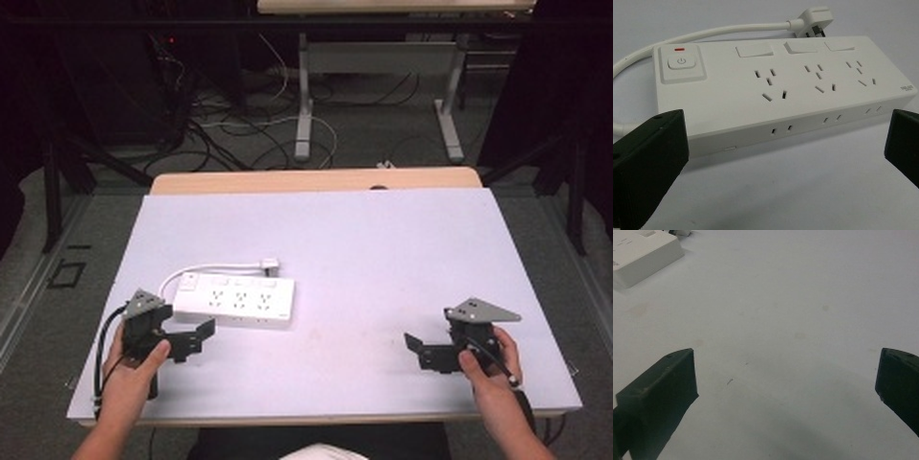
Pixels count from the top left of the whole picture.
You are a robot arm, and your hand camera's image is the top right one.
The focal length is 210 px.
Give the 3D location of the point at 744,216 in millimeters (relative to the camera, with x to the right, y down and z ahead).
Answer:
(-13, 61, 125)

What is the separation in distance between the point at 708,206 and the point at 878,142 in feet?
0.46

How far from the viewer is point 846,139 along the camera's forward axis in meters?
0.17

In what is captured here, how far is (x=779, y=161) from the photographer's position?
146 millimetres

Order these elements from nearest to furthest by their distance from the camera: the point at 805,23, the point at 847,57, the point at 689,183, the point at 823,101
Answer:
the point at 689,183, the point at 823,101, the point at 847,57, the point at 805,23

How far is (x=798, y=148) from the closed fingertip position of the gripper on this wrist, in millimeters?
43

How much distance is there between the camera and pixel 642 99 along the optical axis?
0.521 feet

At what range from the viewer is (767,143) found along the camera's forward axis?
0.496 ft

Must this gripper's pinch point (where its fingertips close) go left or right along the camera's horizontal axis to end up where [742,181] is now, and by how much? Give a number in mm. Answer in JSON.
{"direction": "left", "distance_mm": 29}

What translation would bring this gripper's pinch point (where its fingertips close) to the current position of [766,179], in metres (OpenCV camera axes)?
(-0.013, 0.036, 0.026)

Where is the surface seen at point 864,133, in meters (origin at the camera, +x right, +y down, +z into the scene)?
(0.083, 0.016, 0.171)

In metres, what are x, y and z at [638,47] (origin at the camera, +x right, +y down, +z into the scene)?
(-0.113, -0.060, 0.187)

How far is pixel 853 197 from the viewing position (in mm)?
142

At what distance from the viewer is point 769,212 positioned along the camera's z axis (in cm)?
12.8

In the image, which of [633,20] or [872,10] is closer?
[633,20]

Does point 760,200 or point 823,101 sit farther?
point 823,101

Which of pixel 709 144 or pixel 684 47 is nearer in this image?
pixel 709 144

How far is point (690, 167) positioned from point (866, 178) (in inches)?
4.94

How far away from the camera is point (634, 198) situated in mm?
62

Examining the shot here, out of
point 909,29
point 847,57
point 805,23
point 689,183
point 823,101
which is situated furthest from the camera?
point 909,29

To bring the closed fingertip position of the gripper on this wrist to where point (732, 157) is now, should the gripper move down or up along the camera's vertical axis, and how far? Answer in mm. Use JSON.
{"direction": "down", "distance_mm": 22}

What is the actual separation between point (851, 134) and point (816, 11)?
131 mm

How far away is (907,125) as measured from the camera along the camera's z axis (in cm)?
8.0

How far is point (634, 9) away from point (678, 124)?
19.9cm

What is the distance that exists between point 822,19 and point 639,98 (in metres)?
0.18

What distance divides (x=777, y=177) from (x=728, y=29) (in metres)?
0.14

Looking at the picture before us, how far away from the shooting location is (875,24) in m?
0.29
